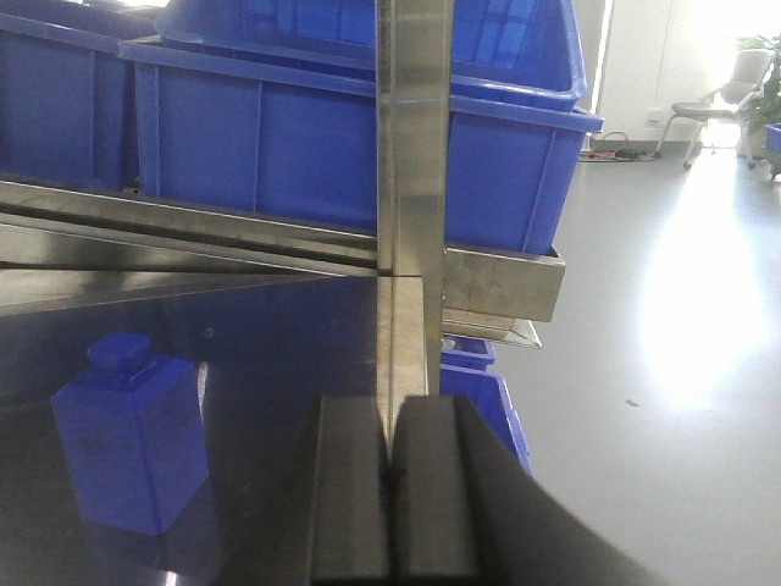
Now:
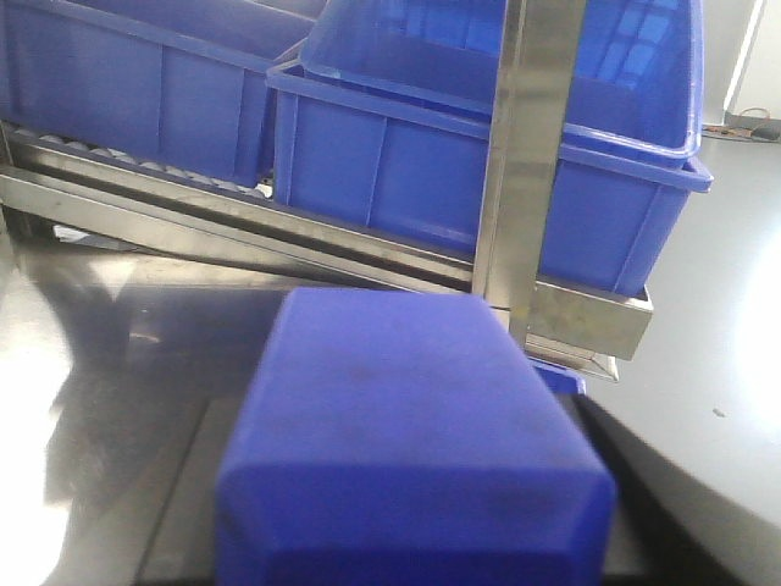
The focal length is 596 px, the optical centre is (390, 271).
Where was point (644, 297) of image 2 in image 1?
[554, 254]
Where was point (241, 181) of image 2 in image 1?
[103, 185]
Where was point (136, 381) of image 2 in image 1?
out of view
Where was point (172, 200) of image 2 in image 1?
[19, 206]
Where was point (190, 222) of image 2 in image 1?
[43, 225]
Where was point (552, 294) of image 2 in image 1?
[463, 260]
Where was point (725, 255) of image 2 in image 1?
[611, 261]
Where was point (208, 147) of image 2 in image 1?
[58, 146]
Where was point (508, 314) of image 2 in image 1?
[420, 283]
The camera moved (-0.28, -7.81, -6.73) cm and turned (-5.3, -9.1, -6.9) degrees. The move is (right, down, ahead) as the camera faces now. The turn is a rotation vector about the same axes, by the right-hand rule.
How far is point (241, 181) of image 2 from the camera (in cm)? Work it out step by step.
In image 1: (103, 185)
Lens distortion: small
Corrected for the turn = (103, 185) rotated by (5.3, 9.1, 6.9) degrees = (223, 107)
Parallax in y = 107 − 181 = -74 px
Pixels from centre = 107 − 271 = -164 px
Depth = (focal length × move down − pixels from centre × move ahead) ÷ parallax = (596 × (-7.81) − (-164) × (-6.73)) ÷ (-74) = (-4654.76 − 1103.72) ÷ (-74) = -5758.48 ÷ (-74) = 77.8 cm
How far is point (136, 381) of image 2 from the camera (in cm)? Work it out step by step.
In image 1: out of view, so can't triangulate
Depth ≈ 48.5 cm
